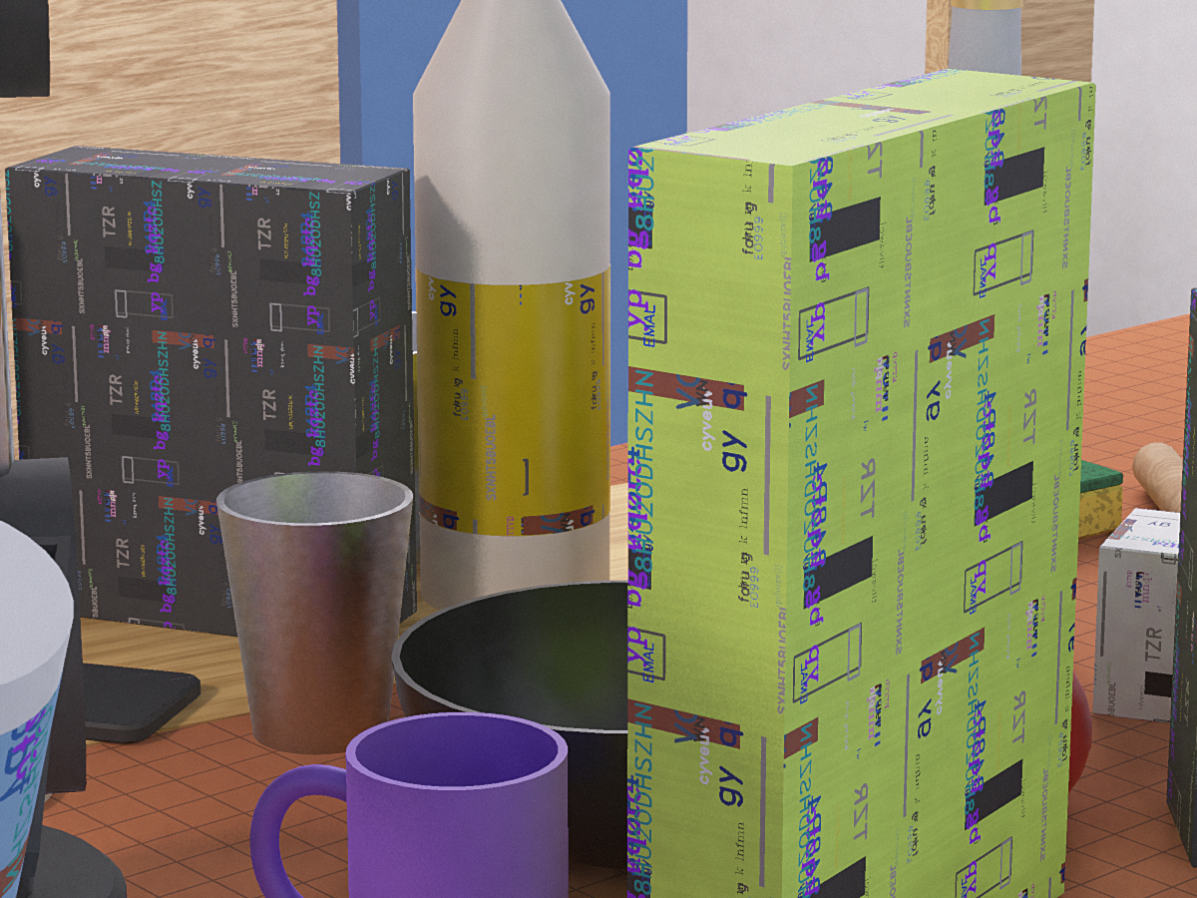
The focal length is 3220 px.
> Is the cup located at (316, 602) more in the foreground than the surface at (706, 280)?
no
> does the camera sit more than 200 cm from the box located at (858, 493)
no
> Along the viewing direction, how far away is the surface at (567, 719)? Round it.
Around 127 cm.
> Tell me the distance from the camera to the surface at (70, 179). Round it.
140 cm.
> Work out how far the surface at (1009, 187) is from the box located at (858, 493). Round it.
Just about 12 cm.
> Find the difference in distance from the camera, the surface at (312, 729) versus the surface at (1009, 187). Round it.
Around 25 cm, I think.
